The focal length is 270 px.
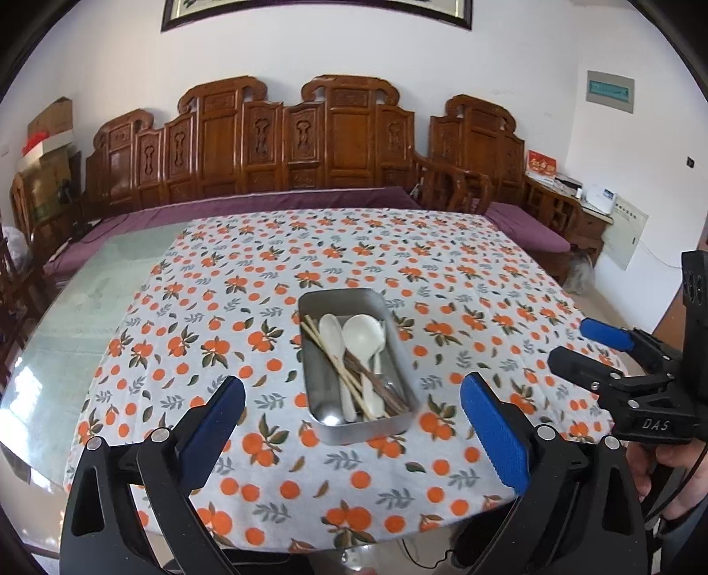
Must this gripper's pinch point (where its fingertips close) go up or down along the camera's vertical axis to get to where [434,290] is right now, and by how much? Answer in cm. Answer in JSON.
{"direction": "up", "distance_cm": 5.4}

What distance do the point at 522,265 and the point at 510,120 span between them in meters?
1.35

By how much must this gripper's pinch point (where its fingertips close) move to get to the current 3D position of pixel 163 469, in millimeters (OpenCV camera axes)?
(-54, 13, -79)

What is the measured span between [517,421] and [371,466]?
0.744ft

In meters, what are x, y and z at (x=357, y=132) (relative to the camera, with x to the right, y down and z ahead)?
(0.019, -0.892, 1.247)

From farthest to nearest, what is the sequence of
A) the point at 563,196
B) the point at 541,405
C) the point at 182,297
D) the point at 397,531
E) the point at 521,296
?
the point at 563,196
the point at 521,296
the point at 182,297
the point at 541,405
the point at 397,531

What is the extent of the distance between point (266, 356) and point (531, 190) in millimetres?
1784

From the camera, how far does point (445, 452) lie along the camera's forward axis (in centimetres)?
26.6

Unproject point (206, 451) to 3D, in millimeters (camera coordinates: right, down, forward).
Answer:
(-51, 53, 74)

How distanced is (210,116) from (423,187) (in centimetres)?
120.4

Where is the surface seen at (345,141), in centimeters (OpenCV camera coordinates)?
(-4.4, -84.2, 126.3)

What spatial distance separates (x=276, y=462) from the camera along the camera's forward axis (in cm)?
24.9

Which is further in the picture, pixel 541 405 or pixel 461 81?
pixel 461 81

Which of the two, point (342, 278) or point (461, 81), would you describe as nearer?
point (342, 278)

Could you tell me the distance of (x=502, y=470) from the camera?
0.07m

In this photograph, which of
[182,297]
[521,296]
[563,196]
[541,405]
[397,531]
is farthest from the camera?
[563,196]

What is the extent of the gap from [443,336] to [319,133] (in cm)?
127.7

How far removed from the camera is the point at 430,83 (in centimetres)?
114.5

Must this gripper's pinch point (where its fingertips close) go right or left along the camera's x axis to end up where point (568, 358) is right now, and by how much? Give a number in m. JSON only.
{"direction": "right", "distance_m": 0.132}

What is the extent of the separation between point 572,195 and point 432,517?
2.04 meters

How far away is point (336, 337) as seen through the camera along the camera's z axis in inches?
14.36

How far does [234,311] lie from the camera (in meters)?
0.43

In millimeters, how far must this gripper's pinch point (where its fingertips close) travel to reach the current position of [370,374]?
202

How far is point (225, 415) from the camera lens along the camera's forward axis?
0.09 m

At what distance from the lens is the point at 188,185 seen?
3.958ft

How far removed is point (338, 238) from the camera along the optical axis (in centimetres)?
64.6
